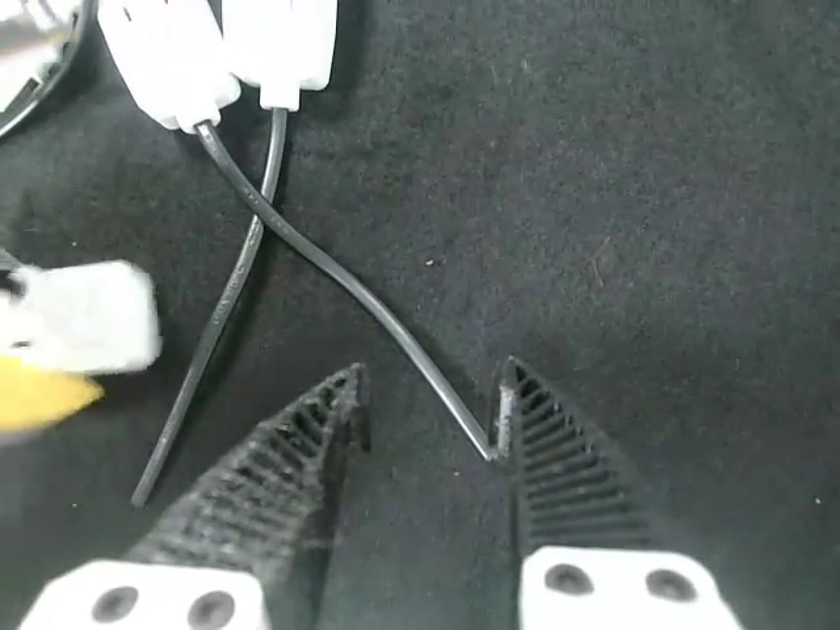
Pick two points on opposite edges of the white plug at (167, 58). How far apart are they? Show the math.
Real size ≈ 3.1 cm
Edges: (122, 75), (221, 39)
Apparent size = √((221 − 122)² + (75 − 39)²) = 105 px
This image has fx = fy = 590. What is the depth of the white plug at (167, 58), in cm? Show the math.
Distance from the camera = focal length × real size ÷ apparent size = 590 × 3.1 ÷ 105 = 17.4 cm
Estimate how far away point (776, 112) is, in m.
0.174
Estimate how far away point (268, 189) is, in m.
0.183
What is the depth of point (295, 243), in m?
0.181
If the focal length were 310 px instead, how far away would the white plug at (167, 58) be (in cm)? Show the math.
Distance from the camera = focal length × real size ÷ apparent size = 310 × 3.1 ÷ 105 = 9.2 cm
